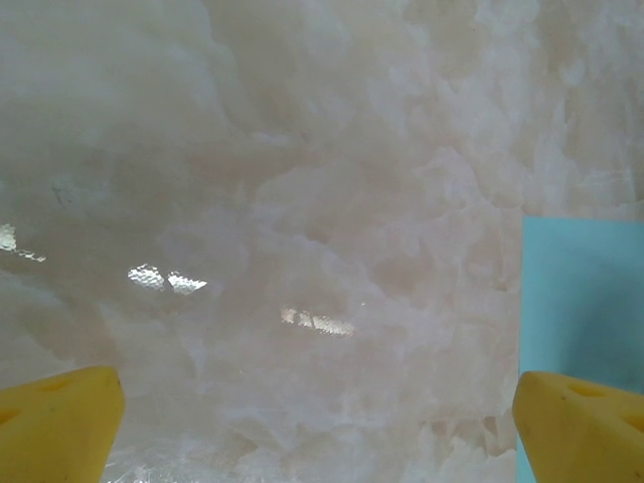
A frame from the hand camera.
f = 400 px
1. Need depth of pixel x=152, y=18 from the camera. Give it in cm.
Approximately 12 centimetres.
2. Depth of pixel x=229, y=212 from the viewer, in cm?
Approximately 13 centimetres.
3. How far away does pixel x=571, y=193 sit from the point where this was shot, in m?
Roughly 0.23 metres.
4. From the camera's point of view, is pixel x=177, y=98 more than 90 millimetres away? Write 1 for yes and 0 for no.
1
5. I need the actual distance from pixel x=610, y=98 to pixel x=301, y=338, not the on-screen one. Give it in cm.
They're about 25 centimetres apart.
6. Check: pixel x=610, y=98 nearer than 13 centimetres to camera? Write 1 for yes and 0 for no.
0
